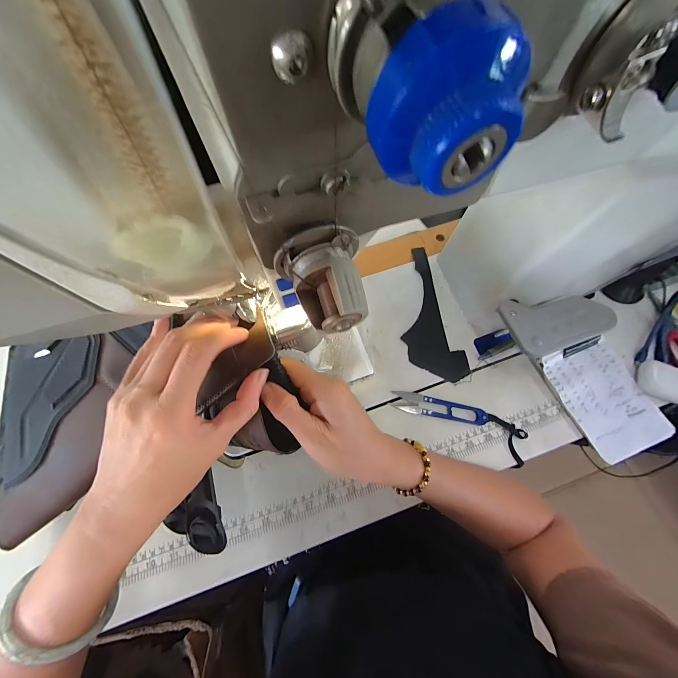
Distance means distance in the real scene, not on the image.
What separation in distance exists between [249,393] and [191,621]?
0.483 metres

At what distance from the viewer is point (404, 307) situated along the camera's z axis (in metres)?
0.439

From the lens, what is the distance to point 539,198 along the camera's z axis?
257mm

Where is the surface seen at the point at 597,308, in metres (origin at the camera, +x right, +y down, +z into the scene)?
(0.283, -0.034, 0.330)

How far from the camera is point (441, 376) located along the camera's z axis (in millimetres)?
406

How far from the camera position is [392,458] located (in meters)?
0.238

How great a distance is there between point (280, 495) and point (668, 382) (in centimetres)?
51.6

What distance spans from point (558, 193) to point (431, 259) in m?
0.220

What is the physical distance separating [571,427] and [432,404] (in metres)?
0.174

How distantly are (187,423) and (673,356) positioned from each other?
624mm

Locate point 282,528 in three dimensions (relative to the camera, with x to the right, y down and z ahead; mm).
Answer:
(-64, 214, 340)

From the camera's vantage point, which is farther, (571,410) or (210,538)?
(571,410)

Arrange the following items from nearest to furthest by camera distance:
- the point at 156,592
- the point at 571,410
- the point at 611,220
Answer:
1. the point at 611,220
2. the point at 156,592
3. the point at 571,410

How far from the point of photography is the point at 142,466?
0.169 meters

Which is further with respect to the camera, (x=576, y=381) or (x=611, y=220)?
(x=576, y=381)

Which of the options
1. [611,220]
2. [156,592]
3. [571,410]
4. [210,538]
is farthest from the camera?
[571,410]

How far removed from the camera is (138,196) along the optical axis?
7.4cm

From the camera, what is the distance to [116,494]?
6.91 inches

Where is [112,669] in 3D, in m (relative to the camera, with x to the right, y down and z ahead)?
(-0.652, 0.951, 0.865)

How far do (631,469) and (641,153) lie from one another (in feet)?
5.534

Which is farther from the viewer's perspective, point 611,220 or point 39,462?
point 39,462

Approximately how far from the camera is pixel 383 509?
34.3cm

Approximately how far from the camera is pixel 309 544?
0.331 metres
